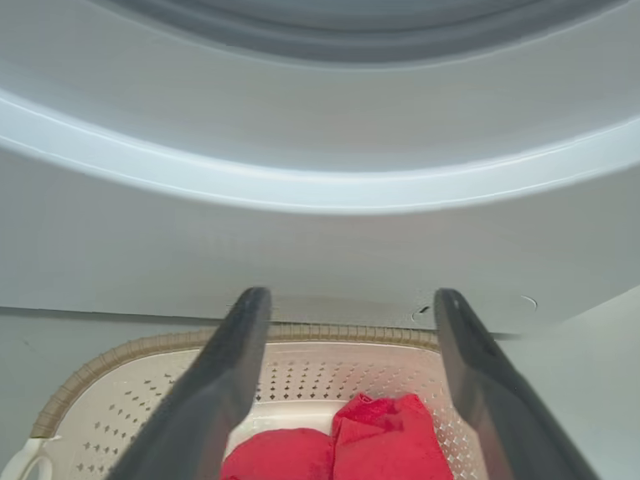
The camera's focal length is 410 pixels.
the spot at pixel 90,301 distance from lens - 32.5 cm
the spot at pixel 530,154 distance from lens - 17.9 cm
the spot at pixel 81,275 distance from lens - 28.5 cm
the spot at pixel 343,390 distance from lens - 32.0 cm
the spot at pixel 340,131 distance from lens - 18.7 cm
